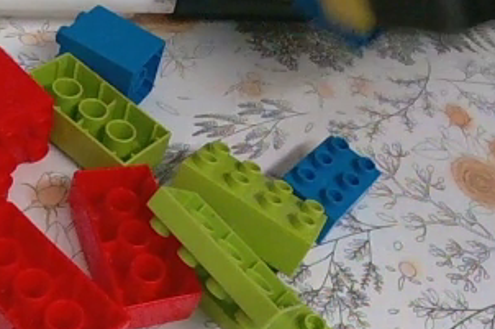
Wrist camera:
1. After a horizontal flip of the image, would the small blue brick at 112,45 sit on the right side of the red plastic lego brick at 28,293?
No
2. Suppose the photo is turned upside down. Does the red plastic lego brick at 28,293 end up nearer the top than the small blue brick at 112,45?
Yes
3. A card covers exactly one half of the image, right or left. Which half must it be if the red plastic lego brick at 28,293 is hidden?
Left
4. Which half of the photo, left or right, would you crop off to get rid of the small blue brick at 112,45?
Left
